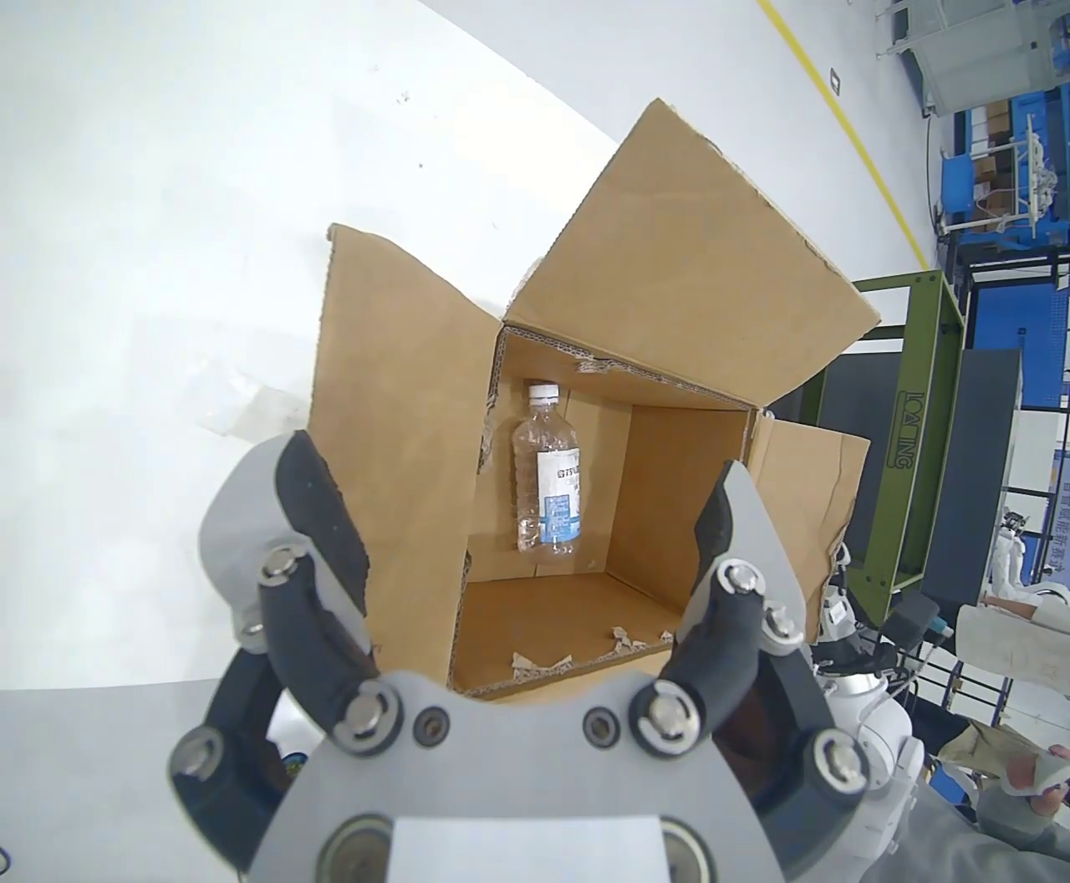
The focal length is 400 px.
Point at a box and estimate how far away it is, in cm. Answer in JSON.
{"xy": [678, 304], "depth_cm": 25.0}
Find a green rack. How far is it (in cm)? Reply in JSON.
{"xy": [934, 332], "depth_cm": 74.3}
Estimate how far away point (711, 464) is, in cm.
42.0
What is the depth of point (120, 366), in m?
0.253
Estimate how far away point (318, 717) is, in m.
0.064
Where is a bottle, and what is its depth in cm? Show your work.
Location: (544, 442)
Edge pixels: (516, 474), (578, 471)
Size in the image = sqrt((578 - 516)**2 + (474 - 471)**2) = 62 px
Actual size ~ 6.3 cm
Depth = focal length * actual size / size in the image = 400 * 6.3 / 62 = 40.6 cm
